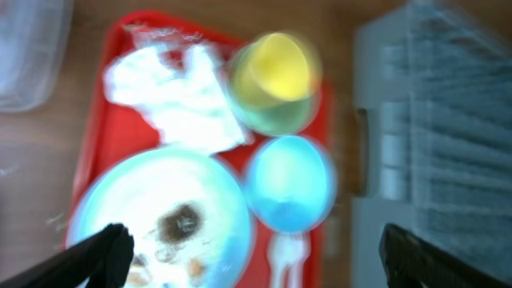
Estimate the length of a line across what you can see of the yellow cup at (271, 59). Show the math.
Physical size: about 7.5 cm
Edges: (266, 35), (282, 103)
Size in pixels = sqrt((282 - 266)^2 + (103 - 35)^2) = 70 px
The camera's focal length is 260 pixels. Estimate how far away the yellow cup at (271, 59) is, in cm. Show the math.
Depth = focal length * physical size / size in pixels = 260 * 7.5 / 70 = 27.9 cm
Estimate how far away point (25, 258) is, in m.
0.237
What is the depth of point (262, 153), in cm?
32.4
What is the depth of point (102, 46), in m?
0.285
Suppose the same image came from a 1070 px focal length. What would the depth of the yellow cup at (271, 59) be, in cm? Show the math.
Depth = focal length * physical size / size in pixels = 1070 * 7.5 / 70 = 114.6 cm
